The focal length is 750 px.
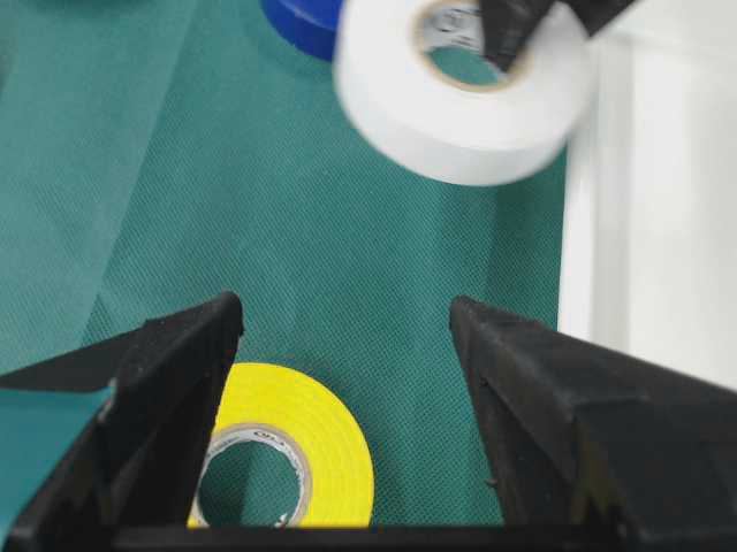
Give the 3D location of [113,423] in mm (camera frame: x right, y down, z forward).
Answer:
(-30, 16, 89)

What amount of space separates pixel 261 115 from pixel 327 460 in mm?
138

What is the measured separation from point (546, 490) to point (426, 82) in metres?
0.115

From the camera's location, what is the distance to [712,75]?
0.332m

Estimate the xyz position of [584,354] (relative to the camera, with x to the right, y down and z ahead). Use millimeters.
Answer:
(32, 10, 109)

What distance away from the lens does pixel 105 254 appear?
25.7 centimetres

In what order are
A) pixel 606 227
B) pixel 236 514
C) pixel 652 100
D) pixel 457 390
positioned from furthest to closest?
pixel 652 100
pixel 606 227
pixel 457 390
pixel 236 514

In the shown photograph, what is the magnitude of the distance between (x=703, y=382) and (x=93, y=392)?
78 mm

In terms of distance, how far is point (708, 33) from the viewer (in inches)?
13.12

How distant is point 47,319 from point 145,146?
2.89 inches

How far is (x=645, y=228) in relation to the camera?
0.965ft

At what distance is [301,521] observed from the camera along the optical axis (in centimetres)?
21.7

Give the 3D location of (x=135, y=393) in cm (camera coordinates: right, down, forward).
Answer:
(-2.9, 1.4, 9.6)

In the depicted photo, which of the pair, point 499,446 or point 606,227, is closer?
point 499,446

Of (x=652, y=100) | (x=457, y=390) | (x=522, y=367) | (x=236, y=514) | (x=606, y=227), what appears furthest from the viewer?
(x=652, y=100)

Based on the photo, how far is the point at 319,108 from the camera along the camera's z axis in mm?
295

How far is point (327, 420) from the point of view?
0.747 ft

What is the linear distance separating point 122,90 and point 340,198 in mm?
93

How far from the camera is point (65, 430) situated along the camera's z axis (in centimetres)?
8.2

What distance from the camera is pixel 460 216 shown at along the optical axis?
0.285 meters

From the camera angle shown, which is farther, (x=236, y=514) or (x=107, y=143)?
(x=107, y=143)

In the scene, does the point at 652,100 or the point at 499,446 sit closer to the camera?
the point at 499,446

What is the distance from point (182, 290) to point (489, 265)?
0.367ft
